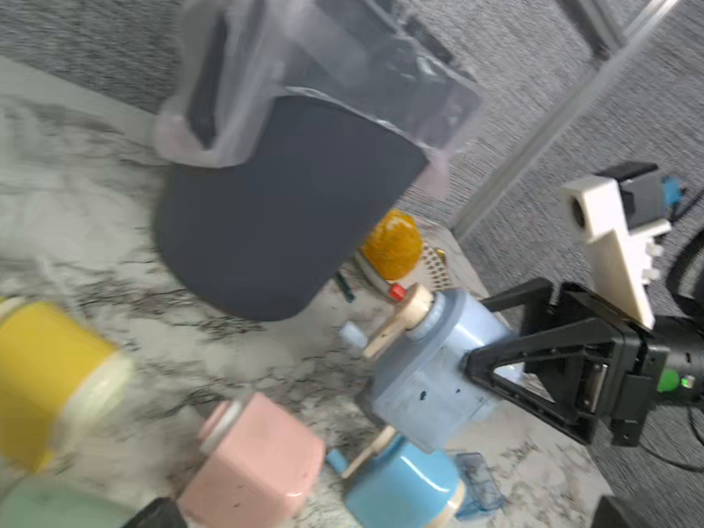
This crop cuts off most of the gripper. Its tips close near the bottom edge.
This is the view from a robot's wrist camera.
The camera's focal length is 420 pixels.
[request] Which way should the end effector shift to line up with the pink sharpener located at <250, 486>, left or right?
[reply] Compared with the jaws, the pink sharpener located at <250, 486> is off to the left.
[request] How far forward until the jaws are level with the pink sharpener located at <250, 486>?
[reply] In the gripper's forward direction, the gap from the tips to the pink sharpener located at <250, 486> measures 0.105m.
